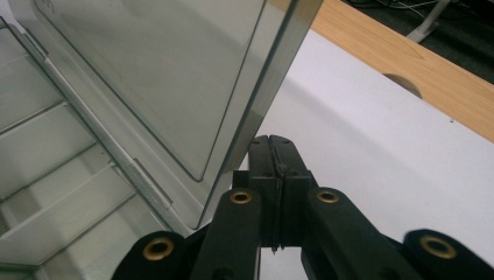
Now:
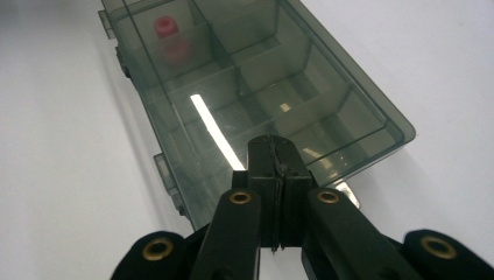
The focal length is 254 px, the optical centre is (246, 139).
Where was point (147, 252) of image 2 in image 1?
on the gripper
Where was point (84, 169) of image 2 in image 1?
out of view
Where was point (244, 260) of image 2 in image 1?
on the gripper
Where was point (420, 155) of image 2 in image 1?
hidden
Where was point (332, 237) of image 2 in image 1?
on the gripper
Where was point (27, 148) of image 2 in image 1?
out of view
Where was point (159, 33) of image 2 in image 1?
out of view
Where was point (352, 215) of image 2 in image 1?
on the gripper
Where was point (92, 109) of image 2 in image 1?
out of view
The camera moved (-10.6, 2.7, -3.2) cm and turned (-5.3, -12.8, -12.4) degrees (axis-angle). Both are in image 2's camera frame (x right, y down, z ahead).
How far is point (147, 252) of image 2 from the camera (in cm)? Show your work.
Match in image 1: it moves with the camera, so can't triangulate
Depth by eye ≈ 5.5 cm
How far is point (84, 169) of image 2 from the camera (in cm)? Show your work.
Match in image 1: out of view, so can't triangulate
Depth by eye ≈ 19.0 cm
